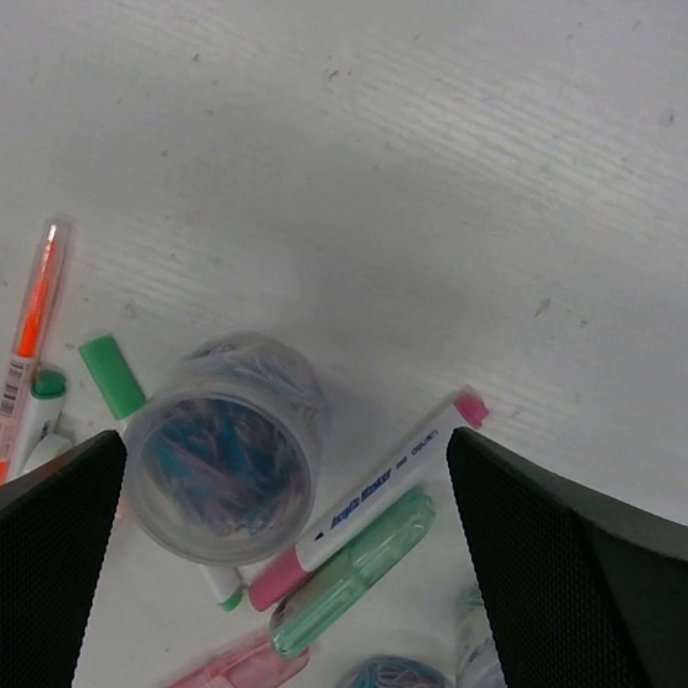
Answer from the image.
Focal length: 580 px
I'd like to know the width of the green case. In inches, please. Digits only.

0.7

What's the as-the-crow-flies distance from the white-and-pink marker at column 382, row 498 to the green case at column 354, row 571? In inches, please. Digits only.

1.1

